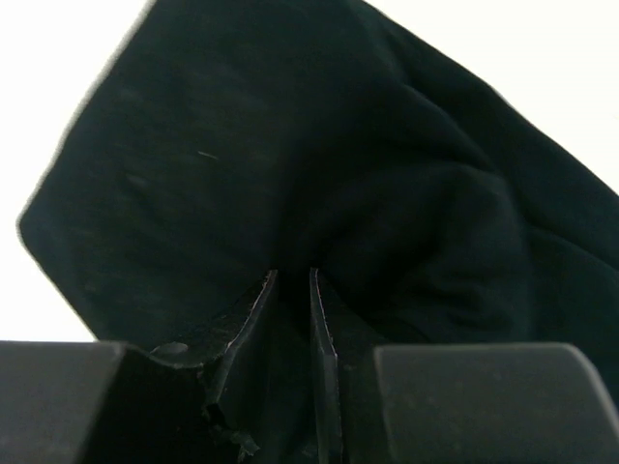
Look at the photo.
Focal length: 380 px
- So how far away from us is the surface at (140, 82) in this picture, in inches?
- 5.8 inches
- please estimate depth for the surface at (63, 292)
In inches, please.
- 6.8 inches
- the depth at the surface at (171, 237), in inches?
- 6.1 inches
